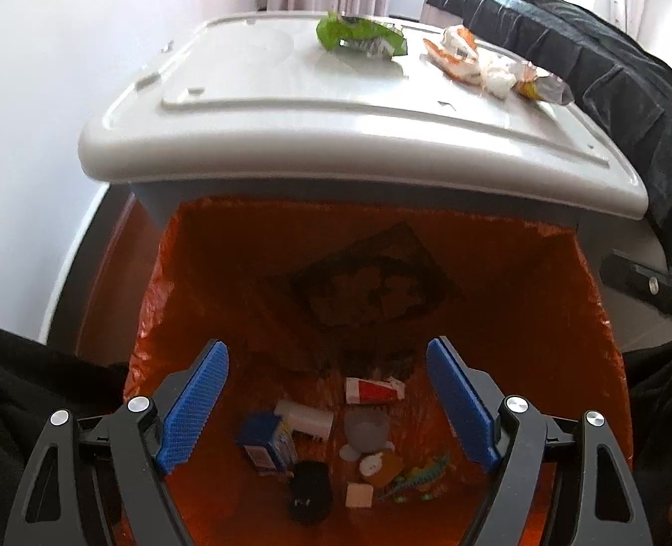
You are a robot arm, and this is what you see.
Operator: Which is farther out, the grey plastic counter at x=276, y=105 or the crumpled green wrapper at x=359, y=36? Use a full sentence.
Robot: Of the grey plastic counter at x=276, y=105 and the crumpled green wrapper at x=359, y=36, the one with the larger depth is the crumpled green wrapper.
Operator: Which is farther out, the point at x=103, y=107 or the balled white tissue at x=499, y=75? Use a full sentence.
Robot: Of the point at x=103, y=107 and the balled white tissue at x=499, y=75, the one with the larger depth is the balled white tissue at x=499, y=75.
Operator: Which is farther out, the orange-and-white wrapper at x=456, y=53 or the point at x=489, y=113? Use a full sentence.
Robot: Of the orange-and-white wrapper at x=456, y=53 and the point at x=489, y=113, the one with the larger depth is the orange-and-white wrapper at x=456, y=53.
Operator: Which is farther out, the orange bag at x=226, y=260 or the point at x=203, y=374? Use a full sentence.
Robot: Of the orange bag at x=226, y=260 and the point at x=203, y=374, the one with the larger depth is the orange bag at x=226, y=260.
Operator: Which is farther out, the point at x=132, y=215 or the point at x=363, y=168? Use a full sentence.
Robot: Of the point at x=132, y=215 and the point at x=363, y=168, the one with the larger depth is the point at x=132, y=215.
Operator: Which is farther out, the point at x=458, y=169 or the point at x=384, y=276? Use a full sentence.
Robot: Of the point at x=458, y=169 and the point at x=384, y=276, the one with the larger depth is the point at x=384, y=276.
